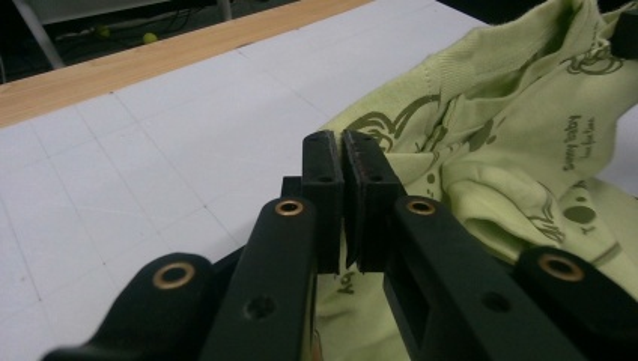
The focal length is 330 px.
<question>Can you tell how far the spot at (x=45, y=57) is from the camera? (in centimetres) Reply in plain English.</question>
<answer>The distance between the camera and the spot at (x=45, y=57) comes out to 126.9 cm.</answer>
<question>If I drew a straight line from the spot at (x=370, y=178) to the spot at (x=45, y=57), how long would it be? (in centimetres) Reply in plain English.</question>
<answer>The vector from the spot at (x=370, y=178) to the spot at (x=45, y=57) has a length of 167.6 cm.</answer>
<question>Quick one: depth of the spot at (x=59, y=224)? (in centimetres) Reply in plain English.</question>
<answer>The depth of the spot at (x=59, y=224) is 18.9 cm.</answer>
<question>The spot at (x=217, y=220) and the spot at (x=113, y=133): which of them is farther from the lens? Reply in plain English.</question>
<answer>Of the spot at (x=217, y=220) and the spot at (x=113, y=133), the more remote from the camera is the spot at (x=113, y=133).</answer>
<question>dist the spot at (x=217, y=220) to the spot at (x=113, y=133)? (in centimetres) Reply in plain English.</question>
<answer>Straight-line distance, the spot at (x=217, y=220) to the spot at (x=113, y=133): 11.7 cm.</answer>
